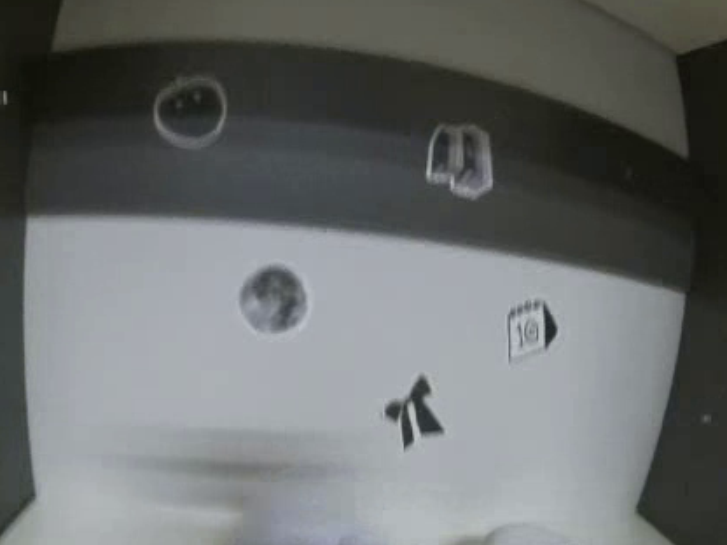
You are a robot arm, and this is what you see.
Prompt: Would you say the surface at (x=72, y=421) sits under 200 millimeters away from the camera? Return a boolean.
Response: false

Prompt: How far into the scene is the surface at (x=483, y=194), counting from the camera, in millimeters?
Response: about 340 millimeters

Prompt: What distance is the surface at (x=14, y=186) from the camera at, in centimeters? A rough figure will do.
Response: about 26 centimeters

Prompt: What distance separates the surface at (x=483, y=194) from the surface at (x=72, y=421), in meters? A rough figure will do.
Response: about 0.29 meters

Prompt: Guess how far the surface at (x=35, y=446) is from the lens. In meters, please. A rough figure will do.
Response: about 0.27 meters

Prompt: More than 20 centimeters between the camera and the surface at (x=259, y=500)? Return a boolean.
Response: true

